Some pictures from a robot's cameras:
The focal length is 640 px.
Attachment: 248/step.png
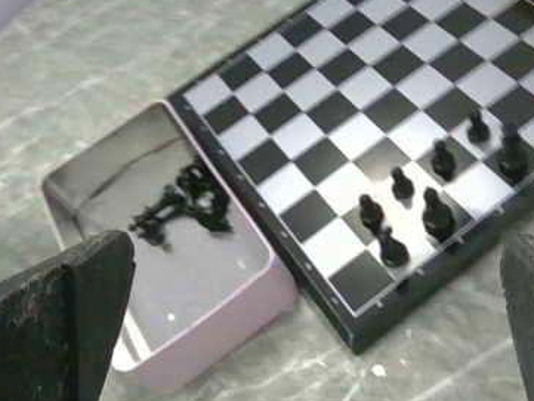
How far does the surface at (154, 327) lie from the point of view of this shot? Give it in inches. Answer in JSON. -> {"estimate_in": 17.7}
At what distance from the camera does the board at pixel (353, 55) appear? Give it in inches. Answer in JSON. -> {"estimate_in": 19.7}
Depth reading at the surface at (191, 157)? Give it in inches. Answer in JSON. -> {"estimate_in": 20.4}
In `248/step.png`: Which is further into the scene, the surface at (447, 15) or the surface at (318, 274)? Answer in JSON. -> {"estimate": "surface at (447, 15)"}
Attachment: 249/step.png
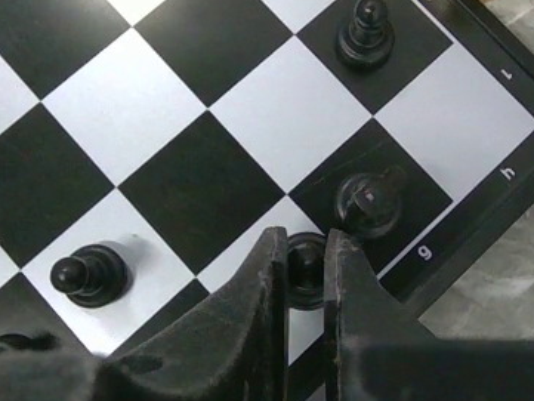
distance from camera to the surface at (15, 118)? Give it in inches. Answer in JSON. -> {"estimate_in": 7.0}
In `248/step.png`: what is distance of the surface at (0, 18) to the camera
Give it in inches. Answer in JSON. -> {"estimate_in": 29.7}
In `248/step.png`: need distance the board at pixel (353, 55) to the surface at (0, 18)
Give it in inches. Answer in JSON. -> {"estimate_in": 18.0}
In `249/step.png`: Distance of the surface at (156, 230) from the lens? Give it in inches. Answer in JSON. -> {"estimate_in": 6.8}
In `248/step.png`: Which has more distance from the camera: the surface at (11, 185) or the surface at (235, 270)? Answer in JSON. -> {"estimate": "surface at (11, 185)"}
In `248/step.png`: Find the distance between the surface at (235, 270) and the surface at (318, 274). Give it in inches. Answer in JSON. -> {"estimate_in": 2.7}
